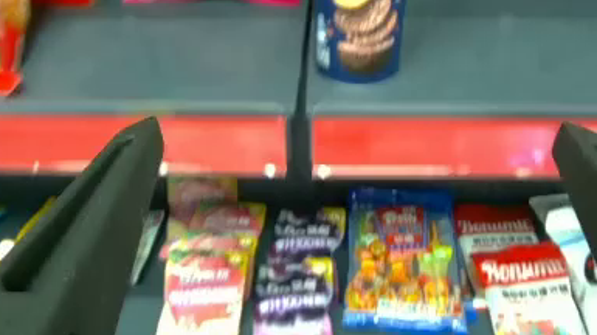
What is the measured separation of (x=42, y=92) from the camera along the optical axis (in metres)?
0.39

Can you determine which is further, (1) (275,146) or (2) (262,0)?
(2) (262,0)

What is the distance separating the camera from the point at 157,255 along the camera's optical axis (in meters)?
0.77

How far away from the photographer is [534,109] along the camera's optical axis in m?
0.34

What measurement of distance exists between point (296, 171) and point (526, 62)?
0.20m

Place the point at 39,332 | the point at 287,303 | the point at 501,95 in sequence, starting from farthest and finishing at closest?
the point at 287,303 > the point at 501,95 > the point at 39,332

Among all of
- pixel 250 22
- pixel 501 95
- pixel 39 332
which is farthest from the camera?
pixel 250 22

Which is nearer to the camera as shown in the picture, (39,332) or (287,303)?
(39,332)

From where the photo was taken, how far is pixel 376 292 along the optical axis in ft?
2.21

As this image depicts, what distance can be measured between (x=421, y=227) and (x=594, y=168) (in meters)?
0.66

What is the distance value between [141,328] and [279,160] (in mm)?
447

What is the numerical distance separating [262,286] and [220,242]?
90 mm

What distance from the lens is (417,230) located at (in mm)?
738

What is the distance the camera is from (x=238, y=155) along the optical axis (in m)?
0.36

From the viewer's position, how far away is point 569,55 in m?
0.39

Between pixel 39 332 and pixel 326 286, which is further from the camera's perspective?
pixel 326 286

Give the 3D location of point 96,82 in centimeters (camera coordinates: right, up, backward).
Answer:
(-15.4, 6.5, -39.3)

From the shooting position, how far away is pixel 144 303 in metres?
0.72

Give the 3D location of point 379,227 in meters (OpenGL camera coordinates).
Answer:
(0.121, -0.089, -0.743)

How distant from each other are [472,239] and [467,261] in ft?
0.16

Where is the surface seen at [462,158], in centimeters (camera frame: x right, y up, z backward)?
(11.5, 0.6, -34.5)

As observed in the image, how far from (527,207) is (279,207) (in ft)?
1.31

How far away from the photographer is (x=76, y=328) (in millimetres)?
85
